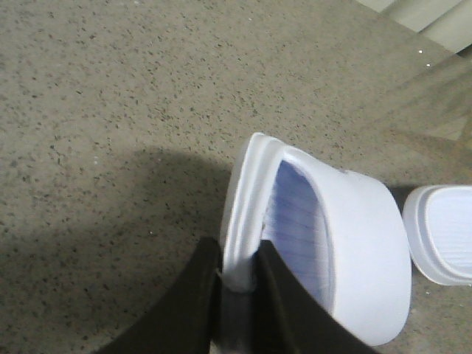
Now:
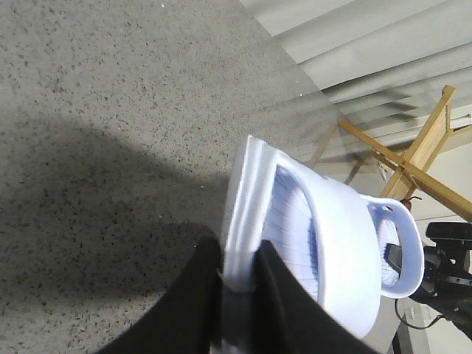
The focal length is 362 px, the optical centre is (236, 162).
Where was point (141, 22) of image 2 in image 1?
[232, 40]
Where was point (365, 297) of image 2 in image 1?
moved
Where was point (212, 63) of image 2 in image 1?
[310, 58]
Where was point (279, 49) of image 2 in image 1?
[390, 23]
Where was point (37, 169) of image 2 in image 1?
[159, 186]
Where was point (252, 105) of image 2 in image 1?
[365, 89]
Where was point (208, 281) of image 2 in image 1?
on the gripper
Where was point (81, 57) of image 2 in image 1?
[182, 84]
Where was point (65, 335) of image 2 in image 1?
hidden
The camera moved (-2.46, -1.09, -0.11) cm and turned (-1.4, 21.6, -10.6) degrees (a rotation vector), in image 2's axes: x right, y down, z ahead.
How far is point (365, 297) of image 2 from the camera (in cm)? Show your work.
Same point in image 1: it moved, so can't triangulate
Depth by eye ≈ 13.9 cm
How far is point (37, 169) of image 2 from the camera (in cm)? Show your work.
Same point in image 1: (159, 186)
Lens distortion: small
With the camera's turn undone = (159, 186) rotated by (1.4, -21.6, 10.6) degrees = (-7, 149)
Disparity in x = -7 - 37 = -44 px
Pixels from centre = -7 - 236 = -243 px
Depth = (focal length × move right - pixels from centre × move ahead) / disparity = (362 × (-2.46) - (-243) × (-0.11)) / (-44) = (-890.52 - 26.73) / (-44) = -917.25 / (-44) = 20.8 cm
